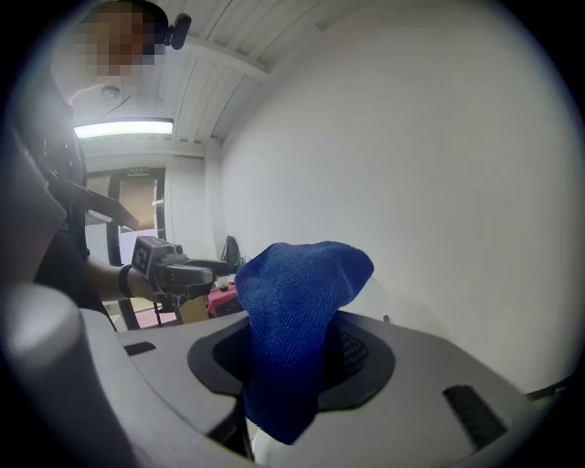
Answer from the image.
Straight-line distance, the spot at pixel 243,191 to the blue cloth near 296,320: 145.8 centimeters.
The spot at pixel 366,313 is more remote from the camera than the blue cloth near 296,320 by 33.6 centimeters.
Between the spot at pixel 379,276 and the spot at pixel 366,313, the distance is 18.4 centimeters.
